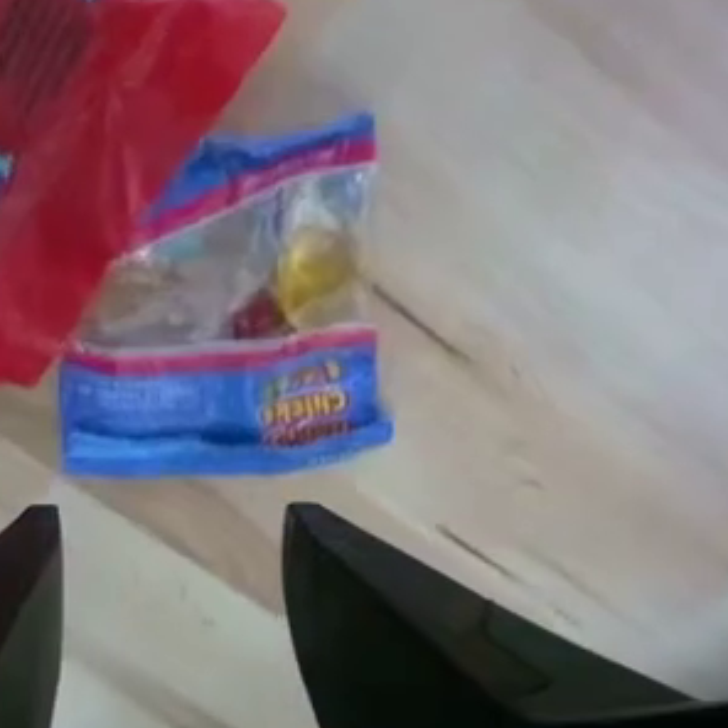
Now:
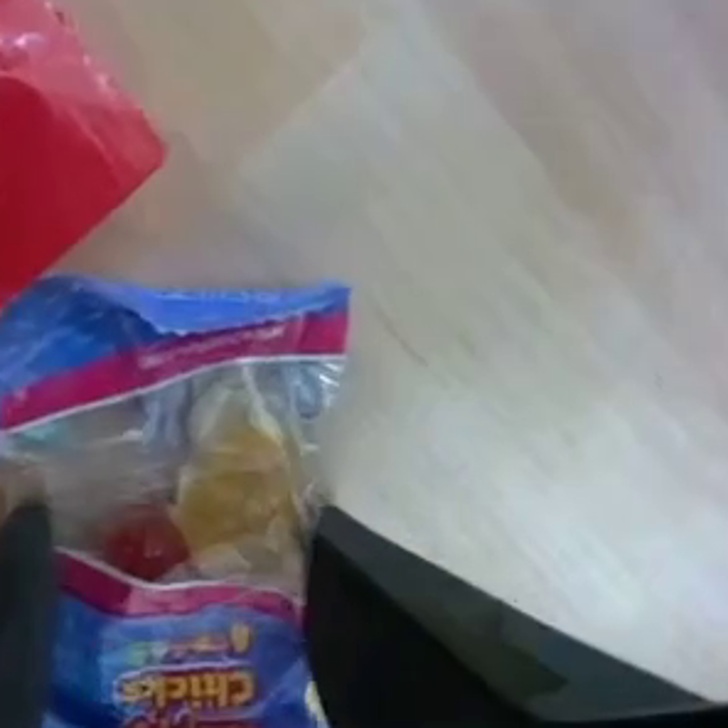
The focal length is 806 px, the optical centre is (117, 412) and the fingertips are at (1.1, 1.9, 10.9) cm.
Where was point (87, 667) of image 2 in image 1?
[237, 407]
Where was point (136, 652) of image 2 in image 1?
[268, 389]
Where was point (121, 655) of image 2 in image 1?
[259, 393]
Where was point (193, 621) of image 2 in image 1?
[302, 361]
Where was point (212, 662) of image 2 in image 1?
[317, 387]
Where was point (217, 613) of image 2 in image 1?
[317, 354]
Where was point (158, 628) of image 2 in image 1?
[281, 369]
